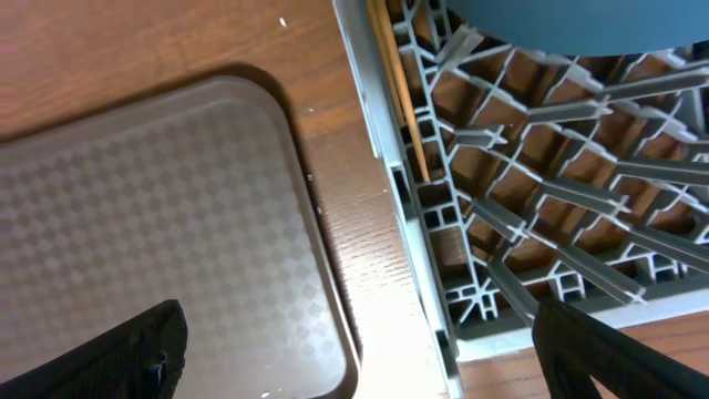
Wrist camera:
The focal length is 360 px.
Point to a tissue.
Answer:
not in view
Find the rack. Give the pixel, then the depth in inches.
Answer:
(532, 200), 10.7 in
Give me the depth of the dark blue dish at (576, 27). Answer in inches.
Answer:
5.6 in
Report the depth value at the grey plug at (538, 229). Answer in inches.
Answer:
not found
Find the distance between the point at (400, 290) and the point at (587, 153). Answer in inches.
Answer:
7.1 in
